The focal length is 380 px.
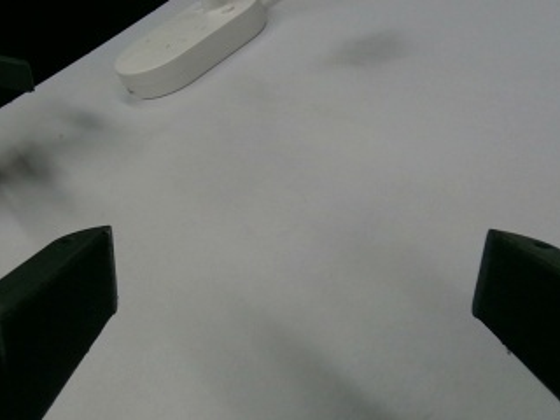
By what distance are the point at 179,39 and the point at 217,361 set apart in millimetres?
326

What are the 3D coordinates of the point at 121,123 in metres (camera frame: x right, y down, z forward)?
(-0.155, -0.085, 0.361)

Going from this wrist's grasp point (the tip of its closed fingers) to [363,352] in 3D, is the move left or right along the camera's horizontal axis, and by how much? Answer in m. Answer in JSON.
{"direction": "right", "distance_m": 0.033}

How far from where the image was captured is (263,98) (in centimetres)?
31.6

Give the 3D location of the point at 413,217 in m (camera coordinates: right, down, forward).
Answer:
(0.068, 0.004, 0.198)

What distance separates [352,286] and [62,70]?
534 millimetres

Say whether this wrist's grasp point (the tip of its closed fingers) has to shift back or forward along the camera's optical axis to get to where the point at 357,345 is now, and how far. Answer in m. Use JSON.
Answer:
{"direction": "forward", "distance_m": 0.051}

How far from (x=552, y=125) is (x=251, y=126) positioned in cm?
18.8

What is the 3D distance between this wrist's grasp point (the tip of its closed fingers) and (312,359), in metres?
0.079

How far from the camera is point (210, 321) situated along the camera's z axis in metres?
0.191

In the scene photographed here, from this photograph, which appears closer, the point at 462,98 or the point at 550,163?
the point at 550,163

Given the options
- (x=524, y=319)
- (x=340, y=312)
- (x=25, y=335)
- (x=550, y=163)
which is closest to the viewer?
(x=25, y=335)

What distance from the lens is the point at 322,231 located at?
0.686ft

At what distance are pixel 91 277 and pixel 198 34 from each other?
0.352 meters

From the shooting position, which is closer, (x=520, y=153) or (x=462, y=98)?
(x=520, y=153)

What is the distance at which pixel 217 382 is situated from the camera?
0.169 m

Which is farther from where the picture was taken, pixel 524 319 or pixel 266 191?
pixel 266 191

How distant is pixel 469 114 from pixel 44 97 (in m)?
0.491

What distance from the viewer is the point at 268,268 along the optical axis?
0.664 ft

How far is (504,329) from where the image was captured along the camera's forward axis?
8.8 cm

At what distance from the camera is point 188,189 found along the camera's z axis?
0.265 metres

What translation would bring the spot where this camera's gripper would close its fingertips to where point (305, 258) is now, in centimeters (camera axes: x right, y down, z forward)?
(1.2, 1.9, 8.8)

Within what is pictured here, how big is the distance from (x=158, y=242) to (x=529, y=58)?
0.265 m

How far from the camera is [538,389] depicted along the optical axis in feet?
0.453

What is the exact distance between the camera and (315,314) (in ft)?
0.586

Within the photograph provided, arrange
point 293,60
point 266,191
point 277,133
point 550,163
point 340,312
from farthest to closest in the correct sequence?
point 293,60, point 277,133, point 266,191, point 550,163, point 340,312

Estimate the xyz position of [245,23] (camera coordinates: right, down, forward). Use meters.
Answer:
(-0.036, -0.191, 0.388)
